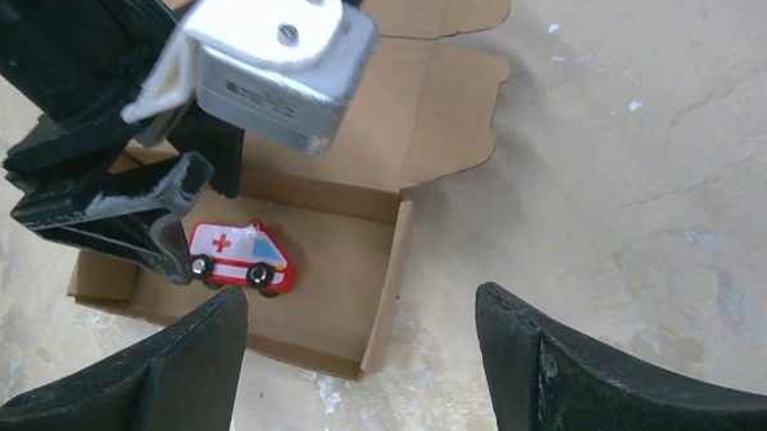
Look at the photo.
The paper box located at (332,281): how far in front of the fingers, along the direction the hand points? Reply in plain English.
9.7 centimetres or so.
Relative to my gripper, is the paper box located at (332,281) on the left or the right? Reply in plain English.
The answer is left.
